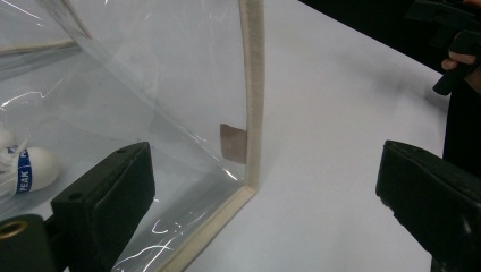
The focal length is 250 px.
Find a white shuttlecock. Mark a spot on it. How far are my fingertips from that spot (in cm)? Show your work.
Where the fingertips would meet: pixel (261, 152), depth ≈ 11.4 cm
White shuttlecock: pixel (28, 164), depth ≈ 13.6 cm
Ahead = object depth - fingertip depth = 13.6 - 11.4 = 2.2 cm
Right of the fingertips ≈ -12.8 cm
Down from the fingertips ≈ 0.9 cm
Distance = √(ahead² + right² + down²) = √(2.2² + (-12.8)² + 0.9²) = 13.0 cm
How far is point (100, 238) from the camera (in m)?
0.060
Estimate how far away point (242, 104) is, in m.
0.146
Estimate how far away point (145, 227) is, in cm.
15.5
